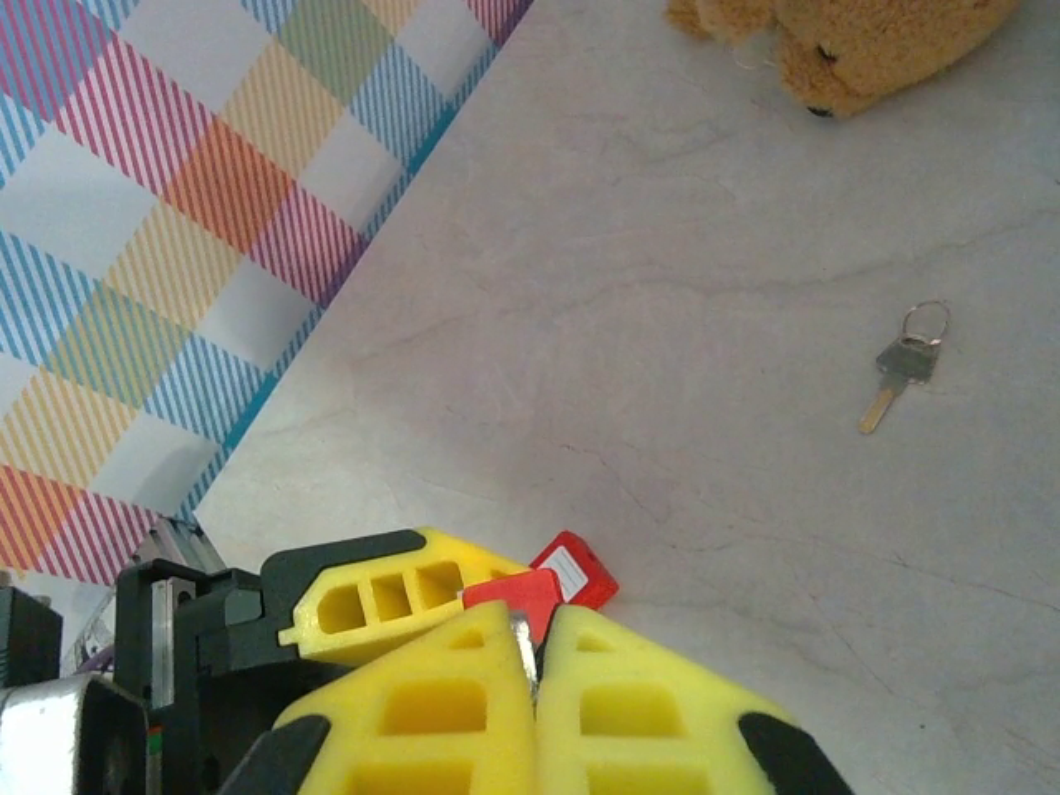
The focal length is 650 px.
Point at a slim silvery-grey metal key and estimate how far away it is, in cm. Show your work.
Position in the image: (906, 360)
Edge pixels: (880, 353), (922, 382)
Size in pixels = √((922 - 880)² + (382 - 353)²) = 51 px
Actual size ≈ 2.3 cm
Distance = focal length · actual size / size in pixels = 650 · 2.3 / 51 = 29.3 cm
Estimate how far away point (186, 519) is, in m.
0.66
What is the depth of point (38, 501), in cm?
57.0
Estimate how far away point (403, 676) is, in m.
0.07
